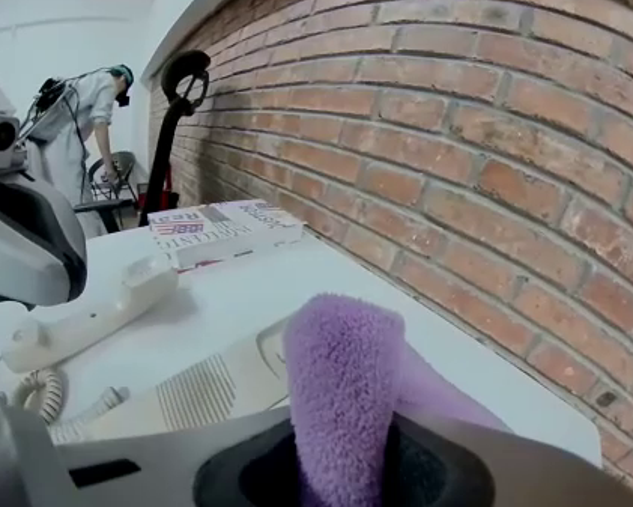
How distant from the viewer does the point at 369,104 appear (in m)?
0.353

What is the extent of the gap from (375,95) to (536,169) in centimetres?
26.8

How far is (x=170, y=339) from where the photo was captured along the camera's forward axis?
0.206m

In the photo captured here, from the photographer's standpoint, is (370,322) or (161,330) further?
(161,330)

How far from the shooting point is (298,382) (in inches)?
2.63

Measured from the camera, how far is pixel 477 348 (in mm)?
259

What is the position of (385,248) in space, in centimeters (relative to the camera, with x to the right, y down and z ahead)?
(11.8, -0.9, 37.9)

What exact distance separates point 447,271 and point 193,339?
0.341m

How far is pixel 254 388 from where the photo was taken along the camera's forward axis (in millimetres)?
126

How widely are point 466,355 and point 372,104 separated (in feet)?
1.367

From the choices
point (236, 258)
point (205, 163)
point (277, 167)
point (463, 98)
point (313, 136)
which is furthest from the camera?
point (205, 163)

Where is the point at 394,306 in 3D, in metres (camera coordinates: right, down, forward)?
(0.116, 0.077, 0.319)

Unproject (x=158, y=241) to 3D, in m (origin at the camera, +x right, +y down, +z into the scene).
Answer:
(-0.279, -0.028, 0.373)

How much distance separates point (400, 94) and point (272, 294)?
1.165 feet

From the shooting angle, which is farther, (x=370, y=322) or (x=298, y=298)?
(x=298, y=298)

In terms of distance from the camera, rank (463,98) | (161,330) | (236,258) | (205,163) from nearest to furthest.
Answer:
1. (161,330)
2. (463,98)
3. (236,258)
4. (205,163)

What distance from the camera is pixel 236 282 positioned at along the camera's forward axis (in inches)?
12.23

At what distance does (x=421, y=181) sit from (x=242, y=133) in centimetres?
56.4

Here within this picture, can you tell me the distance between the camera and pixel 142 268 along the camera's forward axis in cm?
22.8

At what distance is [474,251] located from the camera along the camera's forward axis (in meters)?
0.271

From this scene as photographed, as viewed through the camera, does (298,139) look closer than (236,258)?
No

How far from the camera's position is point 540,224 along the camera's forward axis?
0.669 feet

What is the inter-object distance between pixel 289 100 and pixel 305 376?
580 millimetres
